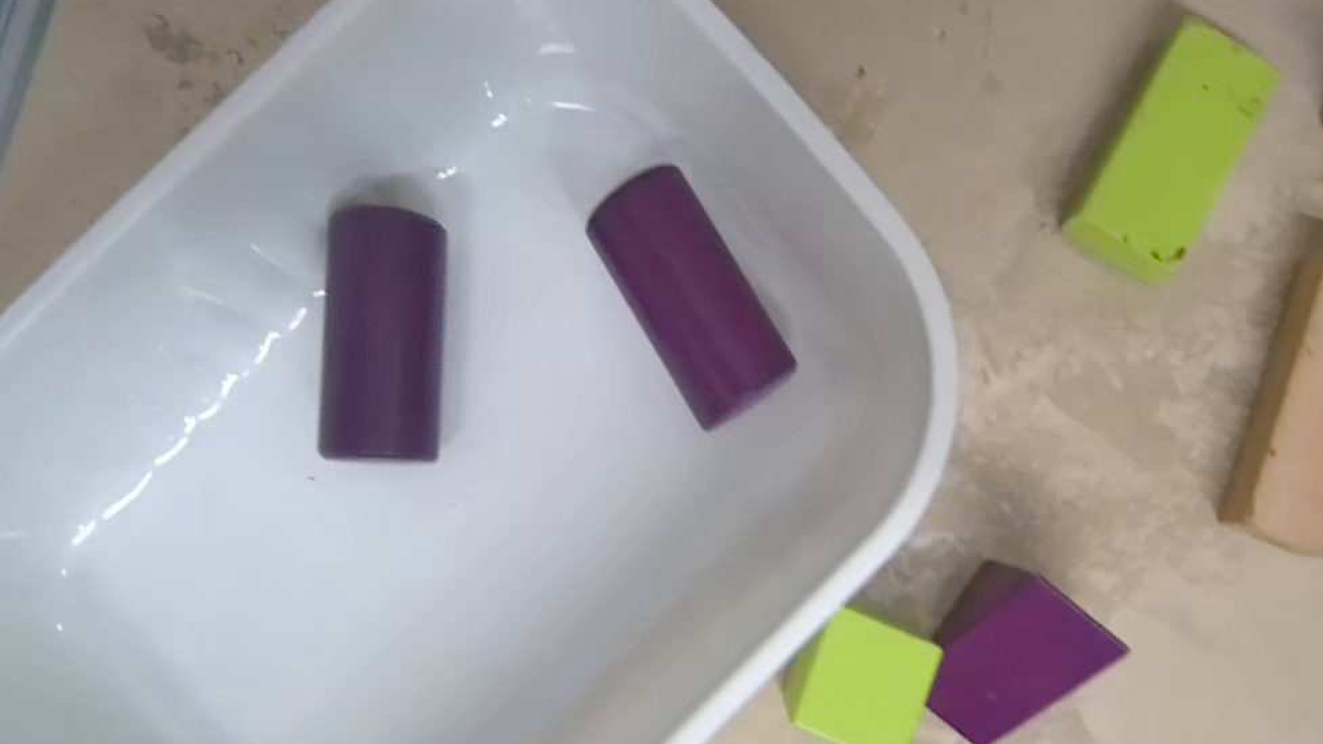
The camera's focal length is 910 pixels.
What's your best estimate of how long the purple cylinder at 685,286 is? about 6.0 centimeters
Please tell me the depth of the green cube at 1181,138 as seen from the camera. about 24.2 centimeters
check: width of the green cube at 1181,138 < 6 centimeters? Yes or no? yes
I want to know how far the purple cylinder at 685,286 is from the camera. about 22.4 centimeters
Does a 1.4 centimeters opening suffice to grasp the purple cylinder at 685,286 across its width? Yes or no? no
